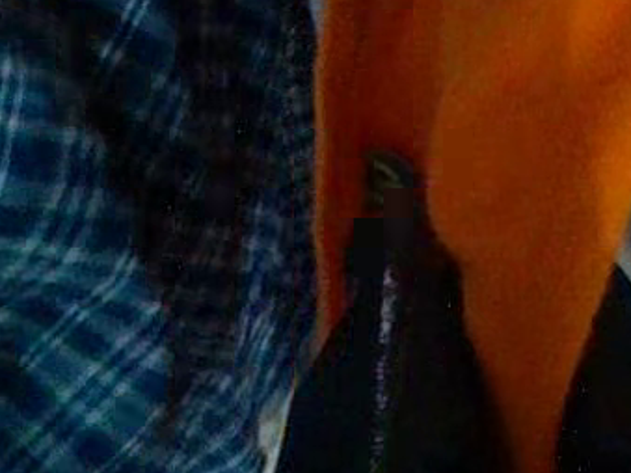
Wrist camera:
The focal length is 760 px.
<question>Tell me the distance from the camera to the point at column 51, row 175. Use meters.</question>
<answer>0.161 m.</answer>
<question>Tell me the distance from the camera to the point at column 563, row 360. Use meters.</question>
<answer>0.059 m.</answer>
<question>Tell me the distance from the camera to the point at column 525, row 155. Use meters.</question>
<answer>0.058 m.</answer>
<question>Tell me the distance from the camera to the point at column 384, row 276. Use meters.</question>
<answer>0.065 m.</answer>
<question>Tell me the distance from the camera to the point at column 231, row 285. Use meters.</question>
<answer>0.269 m.</answer>
